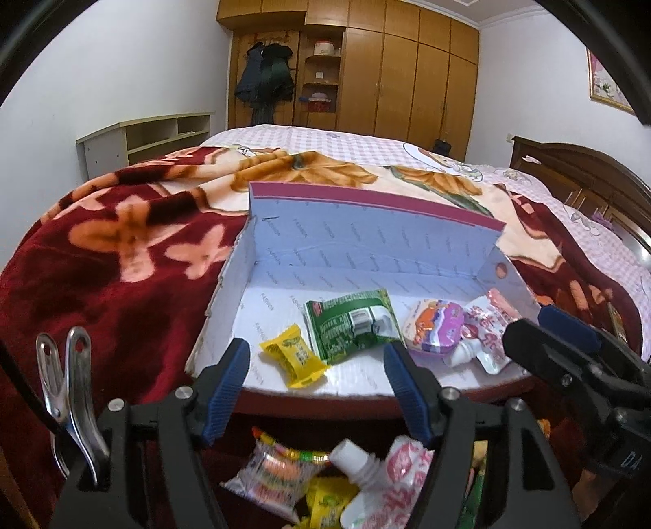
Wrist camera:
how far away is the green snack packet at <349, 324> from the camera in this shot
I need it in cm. Around 17.4 centimeters.
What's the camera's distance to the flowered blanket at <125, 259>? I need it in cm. Around 22.9 centimeters.
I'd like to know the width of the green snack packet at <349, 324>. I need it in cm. Around 4.2 centimeters.
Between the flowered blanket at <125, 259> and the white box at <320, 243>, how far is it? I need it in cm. Around 22.7 centimeters.
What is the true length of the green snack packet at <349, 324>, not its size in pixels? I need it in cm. Around 6.6 centimeters.
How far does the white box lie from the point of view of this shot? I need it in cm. Around 24.9 centimeters.
